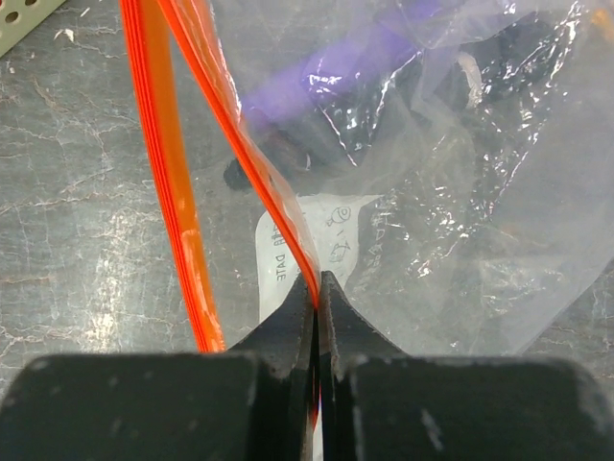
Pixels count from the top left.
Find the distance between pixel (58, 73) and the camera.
270mm
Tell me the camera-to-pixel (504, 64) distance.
295mm
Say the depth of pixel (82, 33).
271mm
